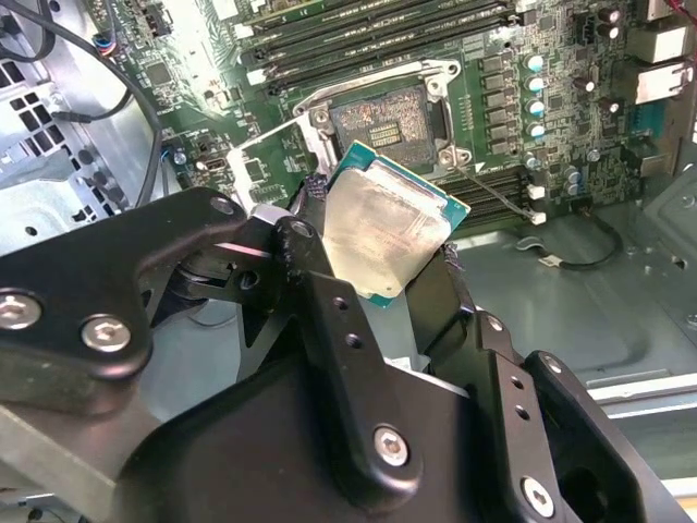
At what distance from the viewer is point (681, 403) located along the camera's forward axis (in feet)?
0.622

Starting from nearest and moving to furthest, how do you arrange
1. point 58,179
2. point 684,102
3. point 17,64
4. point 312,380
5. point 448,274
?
point 312,380, point 448,274, point 58,179, point 684,102, point 17,64

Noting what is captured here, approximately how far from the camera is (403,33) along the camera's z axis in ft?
0.784

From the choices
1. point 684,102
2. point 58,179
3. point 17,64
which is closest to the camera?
point 58,179

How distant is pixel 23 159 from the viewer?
24.8 cm

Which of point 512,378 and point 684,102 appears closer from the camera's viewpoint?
point 512,378

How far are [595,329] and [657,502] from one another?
16.7cm

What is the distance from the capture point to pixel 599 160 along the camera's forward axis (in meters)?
0.282

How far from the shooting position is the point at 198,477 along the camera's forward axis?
0.053 meters

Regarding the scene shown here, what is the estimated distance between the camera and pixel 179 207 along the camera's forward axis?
0.094 meters

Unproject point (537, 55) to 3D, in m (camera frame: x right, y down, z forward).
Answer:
(0.108, -0.115, 0.241)

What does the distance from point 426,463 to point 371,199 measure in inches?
3.35

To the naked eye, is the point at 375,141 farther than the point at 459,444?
Yes

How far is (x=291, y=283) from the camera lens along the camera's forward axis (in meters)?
0.094

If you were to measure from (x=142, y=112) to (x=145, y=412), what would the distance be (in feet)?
0.890

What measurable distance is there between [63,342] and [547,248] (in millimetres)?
289

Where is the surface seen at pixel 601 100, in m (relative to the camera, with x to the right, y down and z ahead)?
(0.154, -0.096, 0.258)

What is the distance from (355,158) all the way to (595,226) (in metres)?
0.225

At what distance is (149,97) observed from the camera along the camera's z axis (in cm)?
26.4

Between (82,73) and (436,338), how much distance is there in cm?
27.7

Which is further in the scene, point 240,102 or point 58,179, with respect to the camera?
point 240,102

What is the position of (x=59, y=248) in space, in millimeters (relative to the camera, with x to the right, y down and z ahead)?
(-46, -2, 69)

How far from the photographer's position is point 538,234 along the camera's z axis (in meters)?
0.301
